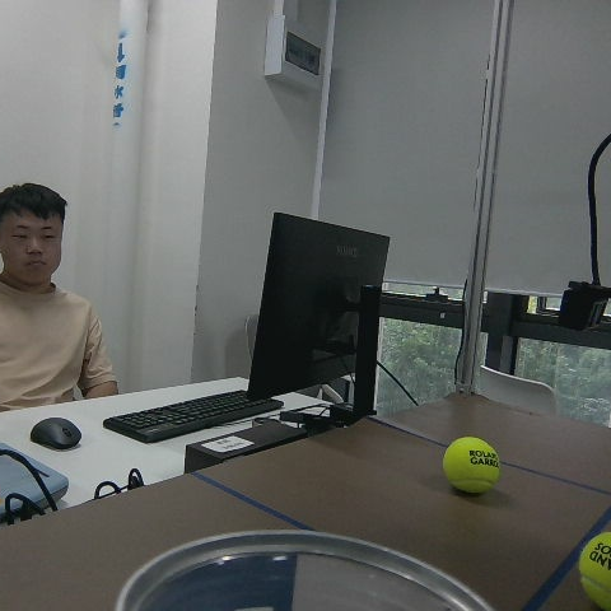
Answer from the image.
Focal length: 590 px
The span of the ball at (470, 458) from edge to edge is 6.6 cm.
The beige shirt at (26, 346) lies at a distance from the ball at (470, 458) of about 125.9 cm.
